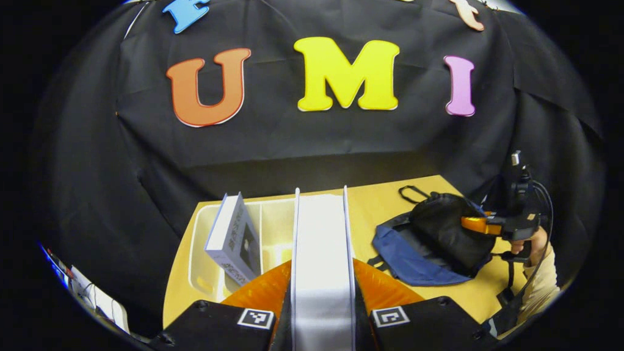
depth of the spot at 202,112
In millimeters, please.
524 mm.
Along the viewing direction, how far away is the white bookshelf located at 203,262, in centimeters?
34.9 cm.
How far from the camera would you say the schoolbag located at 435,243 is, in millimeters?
387 mm.
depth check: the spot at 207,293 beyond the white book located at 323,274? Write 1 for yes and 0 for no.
1
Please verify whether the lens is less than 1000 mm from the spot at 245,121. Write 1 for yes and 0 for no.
1
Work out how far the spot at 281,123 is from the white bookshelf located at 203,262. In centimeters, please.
50.1 cm.
